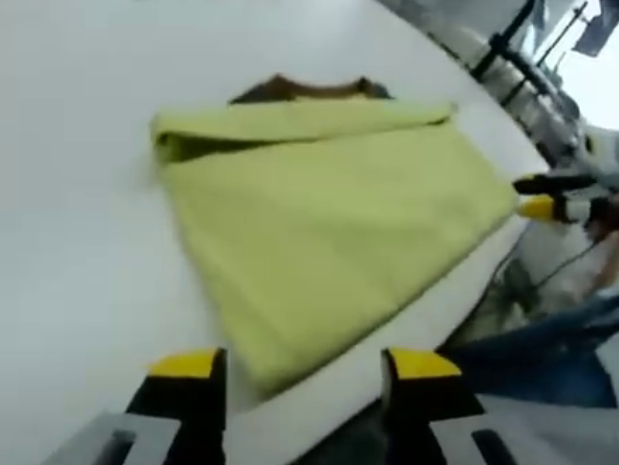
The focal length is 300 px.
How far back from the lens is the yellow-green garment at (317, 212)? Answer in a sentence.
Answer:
The camera sees the yellow-green garment at (317, 212) at a depth of 0.191 metres.
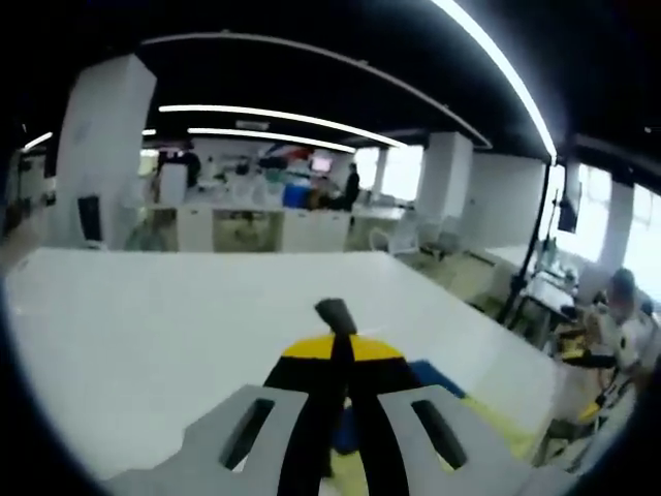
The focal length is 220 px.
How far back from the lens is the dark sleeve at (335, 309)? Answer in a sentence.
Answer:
The camera sees the dark sleeve at (335, 309) at a depth of 0.131 metres.
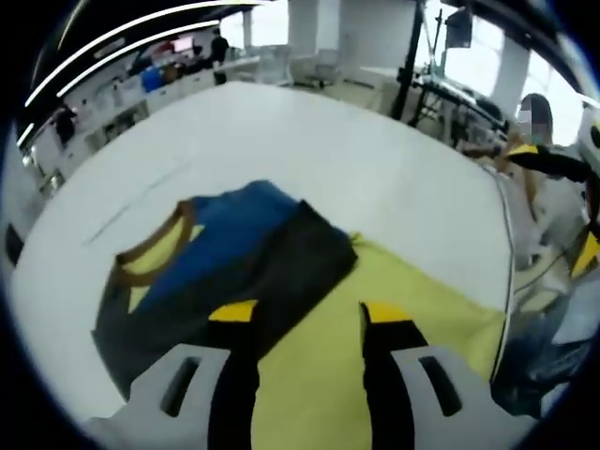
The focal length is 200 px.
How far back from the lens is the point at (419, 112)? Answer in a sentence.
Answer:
The camera sees the point at (419, 112) at a depth of 1.231 metres.
